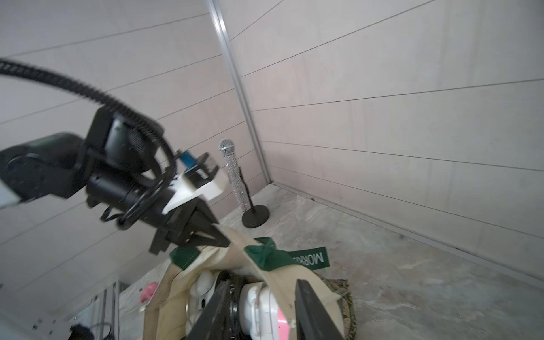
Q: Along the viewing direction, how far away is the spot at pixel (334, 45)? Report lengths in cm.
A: 44.9
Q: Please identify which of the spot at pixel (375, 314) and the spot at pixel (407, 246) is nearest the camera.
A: spot at pixel (375, 314)
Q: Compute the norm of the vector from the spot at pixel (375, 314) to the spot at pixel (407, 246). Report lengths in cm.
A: 18.6
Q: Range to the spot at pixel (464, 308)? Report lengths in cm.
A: 34.3
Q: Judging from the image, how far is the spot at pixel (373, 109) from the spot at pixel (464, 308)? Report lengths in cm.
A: 40.1
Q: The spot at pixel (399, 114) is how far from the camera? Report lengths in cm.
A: 41.5
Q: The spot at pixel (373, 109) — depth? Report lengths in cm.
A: 45.2
